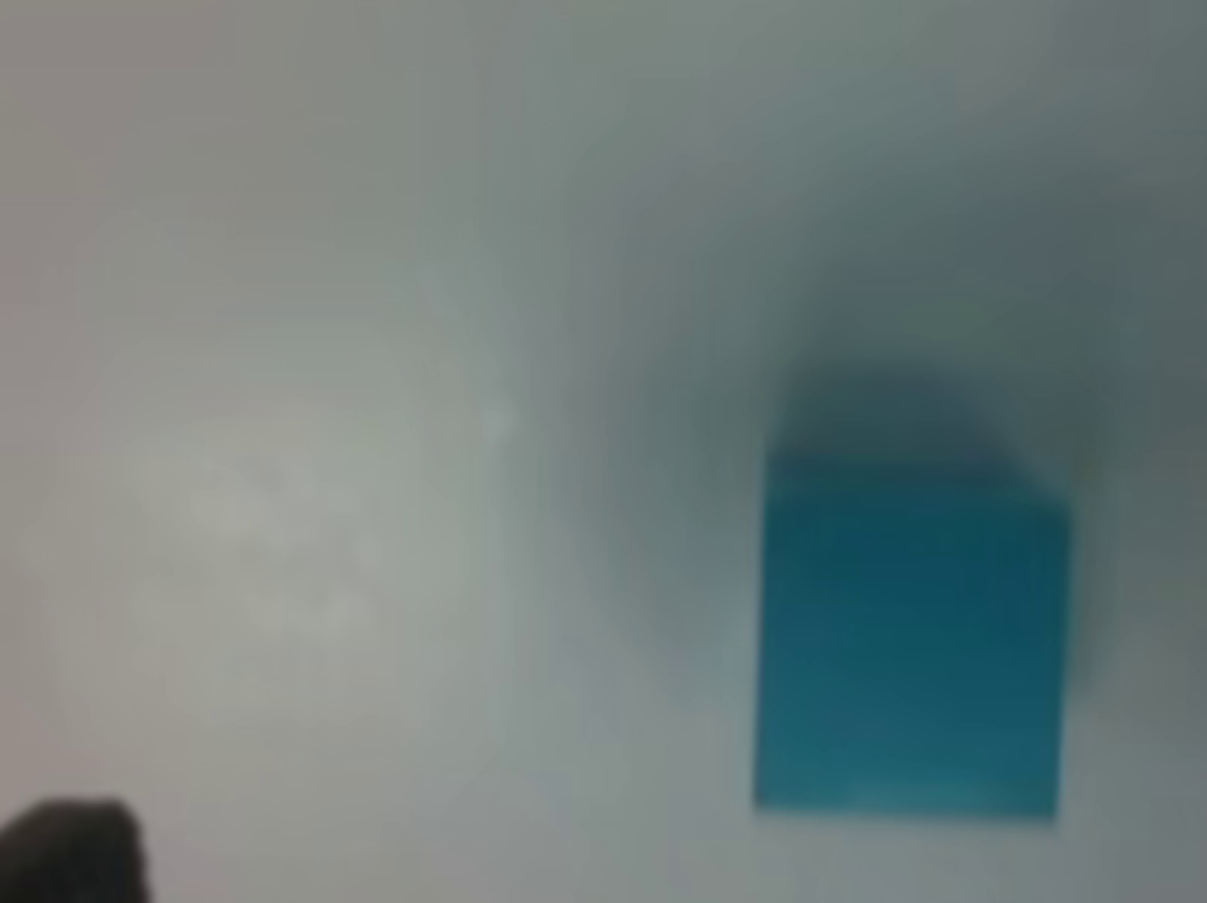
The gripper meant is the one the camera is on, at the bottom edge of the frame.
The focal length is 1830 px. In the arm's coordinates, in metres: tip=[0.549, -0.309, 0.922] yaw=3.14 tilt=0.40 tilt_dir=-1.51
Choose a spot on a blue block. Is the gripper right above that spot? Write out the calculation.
Blue block: pixel (916, 585)
Where the gripper would land: (784, 639)
Offset right in the picture: about 0.017 m
Offset up in the picture: about 0.007 m
Picture right, in the arm's axes = (cos(yaw), sin(yaw)) = (cos(3.14), sin(3.14)) = (-1.000, 0.002)
Picture up, in the arm's axes = (-sin(yaw), cos(yaw)) = (-0.002, -1.000)
Move = offset right * picture right + offset up * picture up = 0.017 * (-1.000, 0.002) + 0.007 * (-0.002, -1.000) = (-0.017, -0.007) m
Goal = tip + move = (0.549, -0.309) + (-0.017, -0.007) = (0.532, -0.316) m
Distance to move = sqrt((-0.017)^2 + (-0.007)^2) = 0.018 m
Lined up (within 0.02 m)? 0.018 < 0.02, so yes
